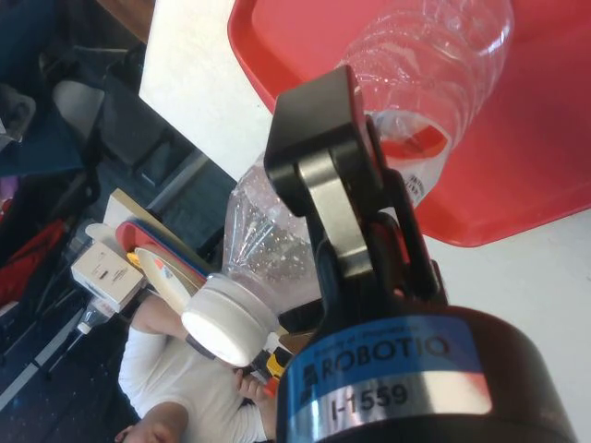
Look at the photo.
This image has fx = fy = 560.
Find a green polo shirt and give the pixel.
Not in the image
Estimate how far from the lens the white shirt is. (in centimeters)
185
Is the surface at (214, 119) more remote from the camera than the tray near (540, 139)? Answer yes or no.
Yes
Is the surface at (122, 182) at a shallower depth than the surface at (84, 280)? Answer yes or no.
No
